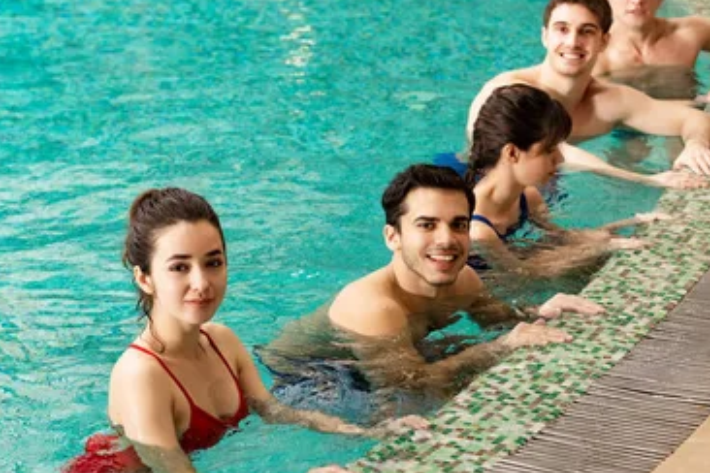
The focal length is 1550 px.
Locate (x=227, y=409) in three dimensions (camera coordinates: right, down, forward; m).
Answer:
(-0.33, 0.45, 3.99)

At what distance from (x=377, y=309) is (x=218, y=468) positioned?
0.71m

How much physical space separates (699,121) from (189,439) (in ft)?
9.80

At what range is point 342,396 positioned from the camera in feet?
14.2

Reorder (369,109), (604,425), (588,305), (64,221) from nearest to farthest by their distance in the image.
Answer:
(604,425) < (588,305) < (64,221) < (369,109)

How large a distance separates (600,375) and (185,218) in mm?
1136

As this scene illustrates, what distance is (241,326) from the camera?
5.32 metres

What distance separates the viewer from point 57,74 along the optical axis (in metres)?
8.15

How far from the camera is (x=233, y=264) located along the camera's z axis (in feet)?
19.0

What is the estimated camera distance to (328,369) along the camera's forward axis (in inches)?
175

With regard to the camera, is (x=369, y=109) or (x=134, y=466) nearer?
(x=134, y=466)

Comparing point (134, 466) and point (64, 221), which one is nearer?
point (134, 466)

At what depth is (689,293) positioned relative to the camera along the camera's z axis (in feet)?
14.8

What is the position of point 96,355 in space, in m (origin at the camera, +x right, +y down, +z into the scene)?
(-0.84, 0.39, 5.03)

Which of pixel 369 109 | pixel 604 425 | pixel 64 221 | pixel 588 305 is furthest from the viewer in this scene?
pixel 369 109

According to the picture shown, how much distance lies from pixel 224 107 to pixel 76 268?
6.81ft

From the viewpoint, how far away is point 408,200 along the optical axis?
4.31m

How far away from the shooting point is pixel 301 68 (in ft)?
26.9

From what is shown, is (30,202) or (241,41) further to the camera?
(241,41)

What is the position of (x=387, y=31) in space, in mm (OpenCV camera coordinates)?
(184, -1175, 8950)

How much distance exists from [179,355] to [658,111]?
3.17 meters

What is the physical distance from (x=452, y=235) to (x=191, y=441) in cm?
92

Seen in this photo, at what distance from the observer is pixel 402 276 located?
14.8 ft
